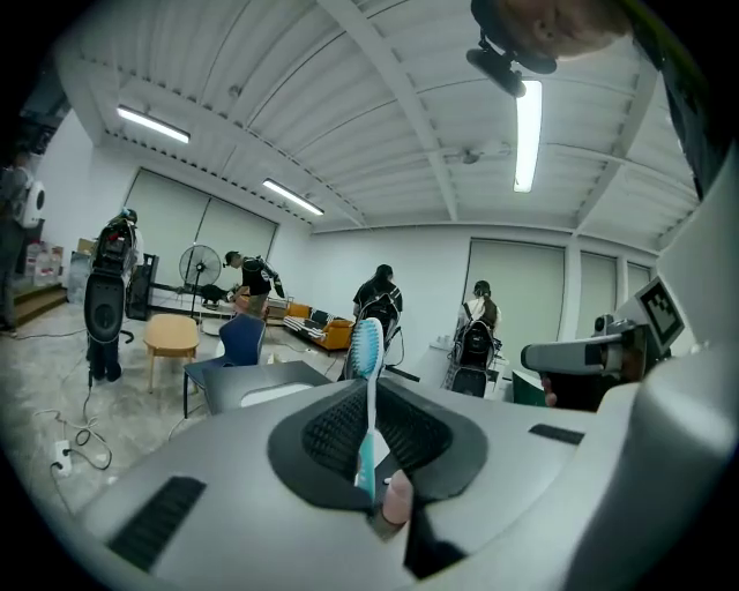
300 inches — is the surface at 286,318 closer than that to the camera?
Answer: yes
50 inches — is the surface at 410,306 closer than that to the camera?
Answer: no
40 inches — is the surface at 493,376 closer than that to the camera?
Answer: no
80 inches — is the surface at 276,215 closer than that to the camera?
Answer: no
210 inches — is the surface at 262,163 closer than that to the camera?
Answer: yes
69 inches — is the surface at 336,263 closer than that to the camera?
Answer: no
